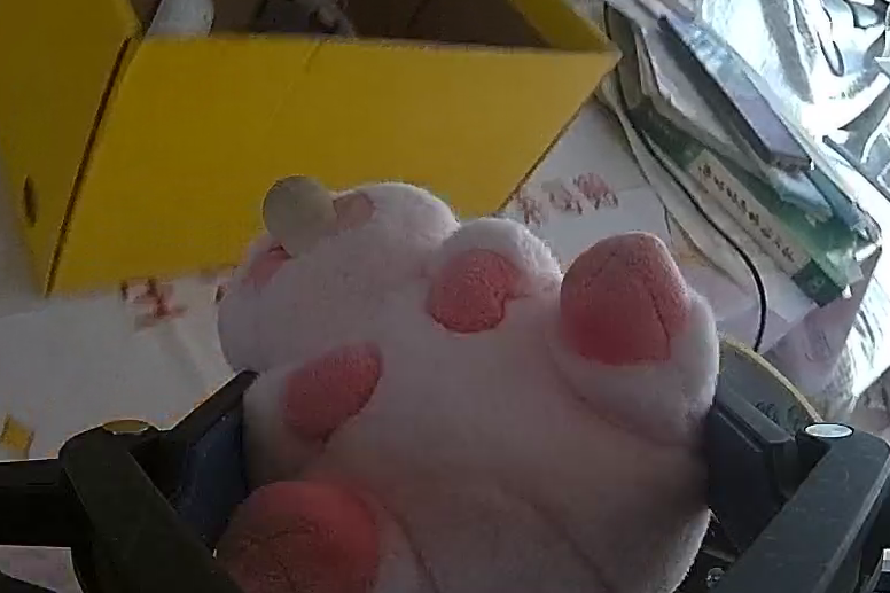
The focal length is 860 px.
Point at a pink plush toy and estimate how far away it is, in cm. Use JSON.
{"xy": [477, 428], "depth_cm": 11.1}
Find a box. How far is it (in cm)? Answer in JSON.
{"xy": [139, 154], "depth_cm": 25.0}
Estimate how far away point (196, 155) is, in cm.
26.8
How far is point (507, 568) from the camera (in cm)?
10.3
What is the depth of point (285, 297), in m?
0.133
